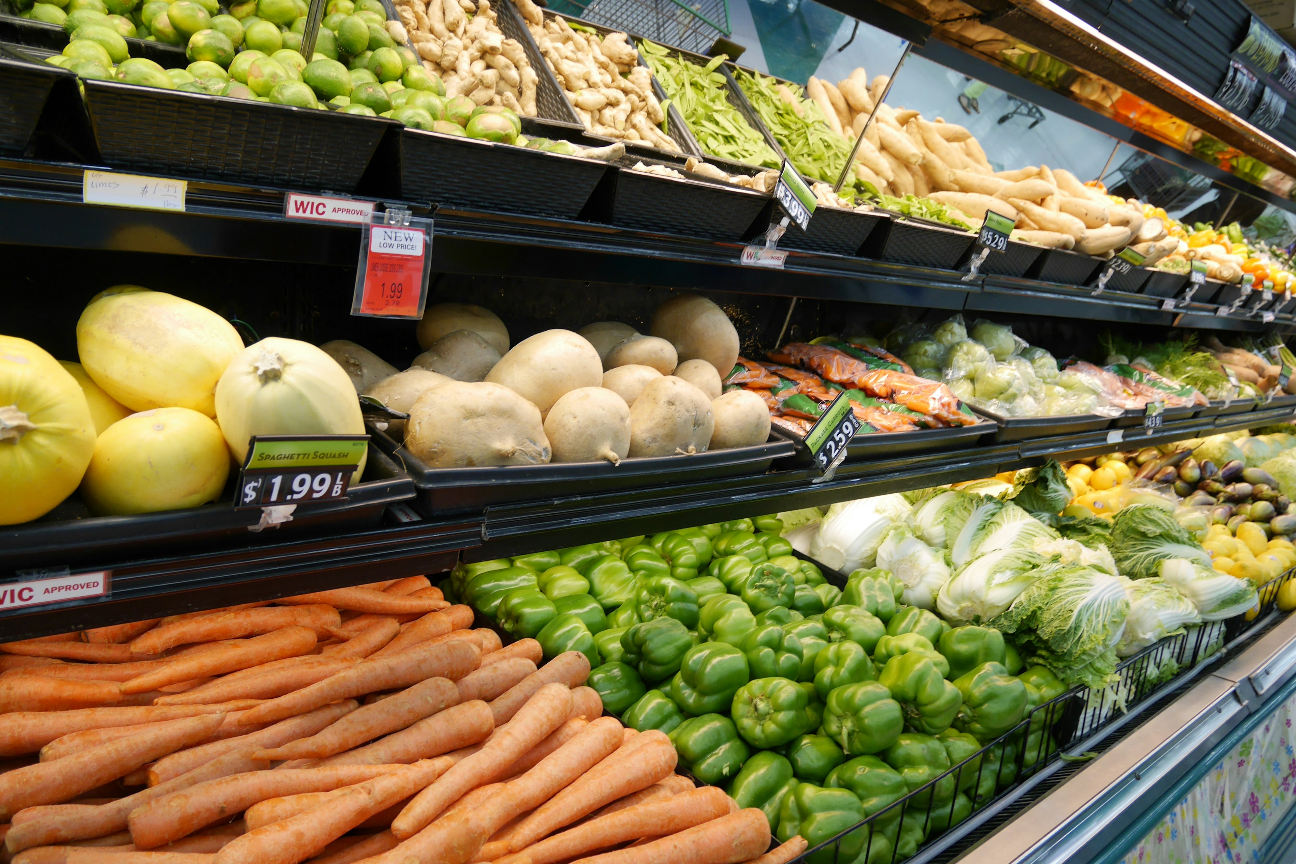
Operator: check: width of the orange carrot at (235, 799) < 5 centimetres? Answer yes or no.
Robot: Yes
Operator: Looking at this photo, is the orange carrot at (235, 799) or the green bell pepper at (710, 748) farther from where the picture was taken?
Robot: The green bell pepper
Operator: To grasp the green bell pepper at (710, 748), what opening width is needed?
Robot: 7.5 centimetres
